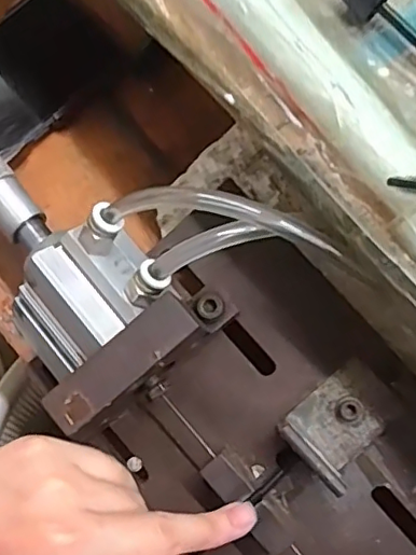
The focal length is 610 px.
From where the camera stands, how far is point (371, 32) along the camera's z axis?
26.3 centimetres

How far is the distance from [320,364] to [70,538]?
0.15 metres

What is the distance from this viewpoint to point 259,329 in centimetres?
30.8

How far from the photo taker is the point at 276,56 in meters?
0.24

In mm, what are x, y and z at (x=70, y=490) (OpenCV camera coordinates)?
(-49, 77, 207)

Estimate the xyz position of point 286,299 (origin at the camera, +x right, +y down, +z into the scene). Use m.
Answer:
(0.038, 0.012, 0.312)

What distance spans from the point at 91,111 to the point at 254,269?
0.521ft

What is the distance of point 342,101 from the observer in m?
0.23

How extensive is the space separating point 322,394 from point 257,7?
0.548ft

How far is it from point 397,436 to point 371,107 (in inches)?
5.94

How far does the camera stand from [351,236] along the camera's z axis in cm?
23.7

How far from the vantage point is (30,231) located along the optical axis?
29.0 cm

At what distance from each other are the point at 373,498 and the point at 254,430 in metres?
0.06

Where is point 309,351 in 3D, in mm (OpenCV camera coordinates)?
(49, 38, 303)

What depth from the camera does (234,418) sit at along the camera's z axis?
301 mm

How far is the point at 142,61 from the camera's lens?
39.2 cm

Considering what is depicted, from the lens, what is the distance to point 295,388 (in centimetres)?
29.9
